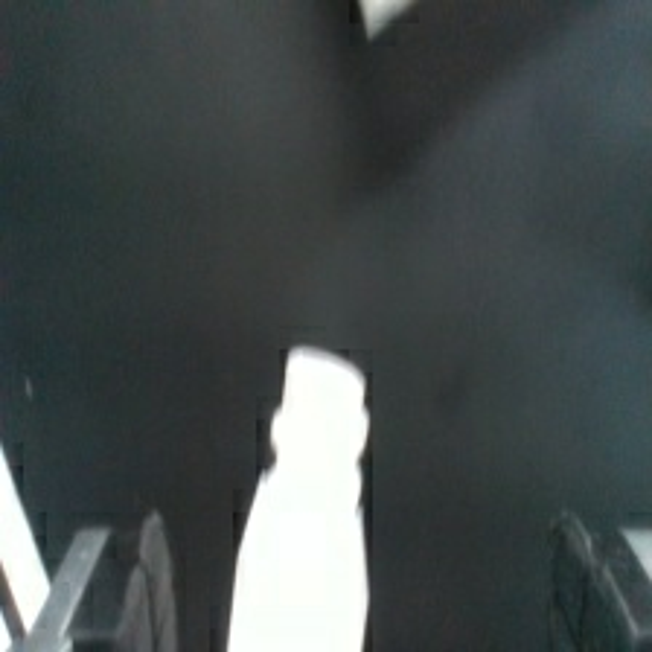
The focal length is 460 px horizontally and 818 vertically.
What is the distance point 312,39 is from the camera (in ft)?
0.40

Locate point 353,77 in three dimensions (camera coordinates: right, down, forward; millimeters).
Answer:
(6, -37, 123)

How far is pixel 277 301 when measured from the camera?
0.425ft

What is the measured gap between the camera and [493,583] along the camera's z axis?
135 mm

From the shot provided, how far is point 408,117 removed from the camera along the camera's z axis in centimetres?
12.4

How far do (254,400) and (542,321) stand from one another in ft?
0.27

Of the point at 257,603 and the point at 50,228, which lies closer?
the point at 257,603

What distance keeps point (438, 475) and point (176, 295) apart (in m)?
0.08

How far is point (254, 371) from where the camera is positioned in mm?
132

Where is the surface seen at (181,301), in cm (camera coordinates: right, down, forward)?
(-4.2, -0.3, 13.0)

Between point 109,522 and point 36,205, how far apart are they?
55 mm

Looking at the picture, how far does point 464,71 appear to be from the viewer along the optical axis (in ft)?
0.40

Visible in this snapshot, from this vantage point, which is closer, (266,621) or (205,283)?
(266,621)

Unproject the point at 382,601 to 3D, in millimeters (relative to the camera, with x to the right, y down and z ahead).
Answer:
(15, 47, 137)

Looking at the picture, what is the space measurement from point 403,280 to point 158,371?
2.81 inches

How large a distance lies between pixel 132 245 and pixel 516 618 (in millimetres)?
126

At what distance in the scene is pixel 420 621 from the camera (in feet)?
0.45

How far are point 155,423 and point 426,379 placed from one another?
79 millimetres

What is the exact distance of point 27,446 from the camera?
13.6 centimetres

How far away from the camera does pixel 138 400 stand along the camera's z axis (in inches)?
5.27
